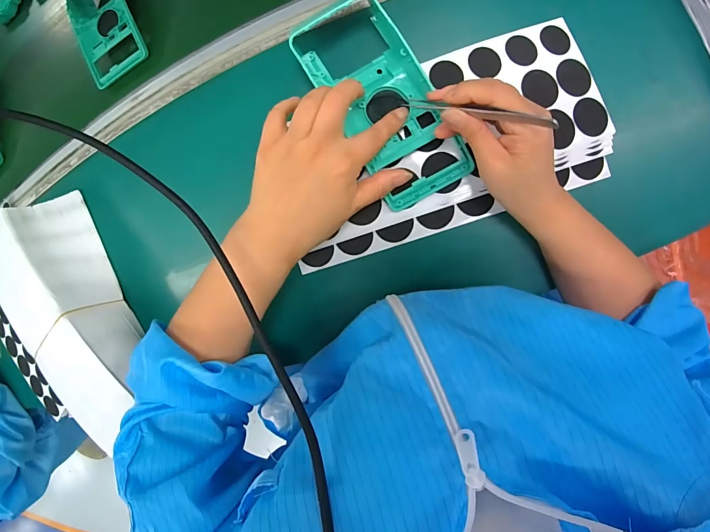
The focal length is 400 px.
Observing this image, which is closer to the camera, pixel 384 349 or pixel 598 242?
pixel 384 349

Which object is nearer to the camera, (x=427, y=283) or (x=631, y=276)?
(x=631, y=276)

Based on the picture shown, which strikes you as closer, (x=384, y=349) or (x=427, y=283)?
(x=384, y=349)

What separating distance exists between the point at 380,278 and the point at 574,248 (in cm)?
17.3

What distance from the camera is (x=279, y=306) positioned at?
1.261ft

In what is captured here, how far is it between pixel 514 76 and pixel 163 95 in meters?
0.35

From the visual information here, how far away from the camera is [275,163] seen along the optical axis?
0.926 feet

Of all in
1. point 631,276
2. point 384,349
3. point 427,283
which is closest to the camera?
point 384,349

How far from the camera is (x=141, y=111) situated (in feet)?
1.24

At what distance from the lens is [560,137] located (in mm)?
302

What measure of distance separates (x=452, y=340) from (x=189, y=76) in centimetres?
35.9

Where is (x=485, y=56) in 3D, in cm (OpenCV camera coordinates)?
(11.5, -18.0, 30.2)

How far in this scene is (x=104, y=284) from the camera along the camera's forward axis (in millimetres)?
393

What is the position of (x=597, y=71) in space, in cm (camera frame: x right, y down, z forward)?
(22.2, -17.1, 28.3)

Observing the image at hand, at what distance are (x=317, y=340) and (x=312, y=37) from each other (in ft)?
0.95

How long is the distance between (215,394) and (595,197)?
353 mm

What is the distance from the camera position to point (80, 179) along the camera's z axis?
0.41 metres

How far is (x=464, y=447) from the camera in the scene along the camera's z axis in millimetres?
189

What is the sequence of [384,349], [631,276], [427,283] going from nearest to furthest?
[384,349]
[631,276]
[427,283]

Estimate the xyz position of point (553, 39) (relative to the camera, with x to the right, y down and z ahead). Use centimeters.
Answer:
(18.1, -19.9, 28.6)

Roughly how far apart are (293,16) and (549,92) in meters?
0.25

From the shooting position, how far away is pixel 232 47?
13.65 inches

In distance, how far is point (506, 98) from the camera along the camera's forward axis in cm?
22.8
